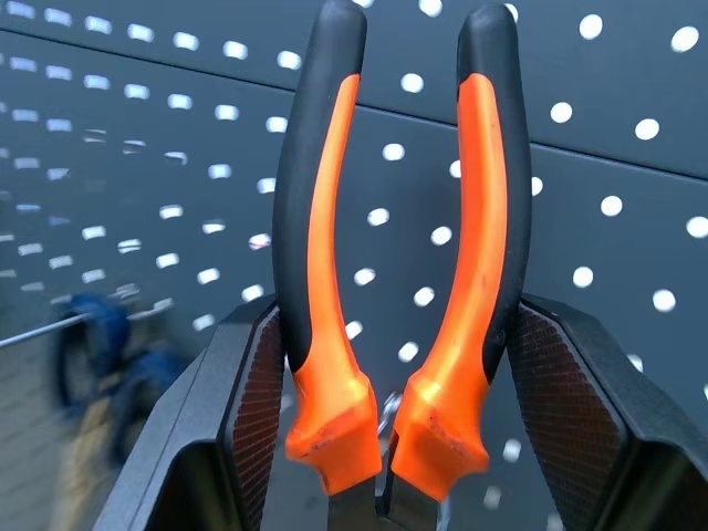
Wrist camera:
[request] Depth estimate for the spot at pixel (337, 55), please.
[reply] 0.084 metres
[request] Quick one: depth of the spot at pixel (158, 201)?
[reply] 0.181 metres
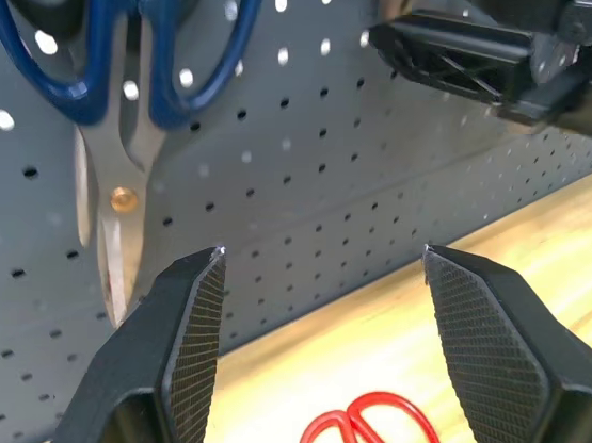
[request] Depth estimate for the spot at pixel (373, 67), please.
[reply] 0.216 metres
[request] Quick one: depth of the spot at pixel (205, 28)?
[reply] 0.157 metres
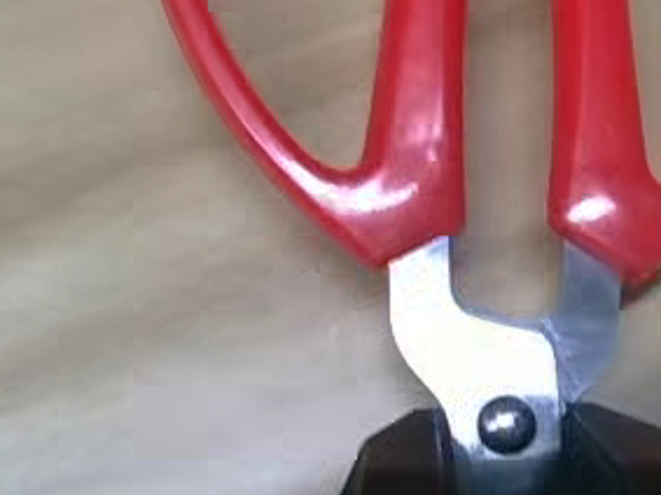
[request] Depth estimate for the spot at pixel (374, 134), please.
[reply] 0.102 metres
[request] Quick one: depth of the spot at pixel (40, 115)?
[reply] 0.116 metres
